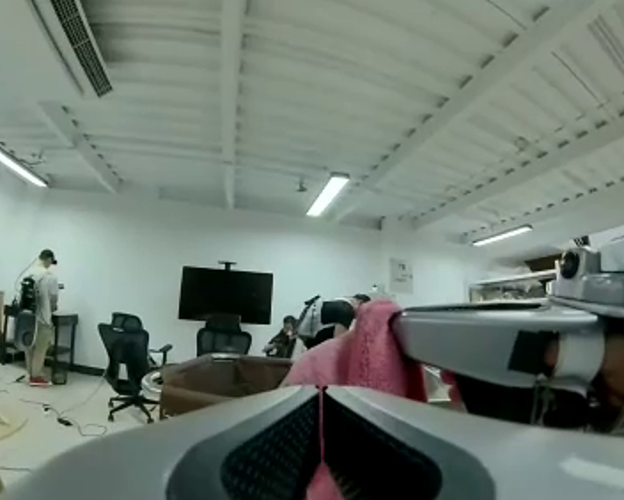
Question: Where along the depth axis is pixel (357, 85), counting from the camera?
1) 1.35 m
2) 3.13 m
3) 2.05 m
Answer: 3)

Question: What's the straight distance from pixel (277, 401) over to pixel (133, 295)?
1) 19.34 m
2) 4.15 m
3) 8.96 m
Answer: 2)

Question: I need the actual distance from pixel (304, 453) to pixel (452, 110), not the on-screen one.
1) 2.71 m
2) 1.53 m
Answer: 1)

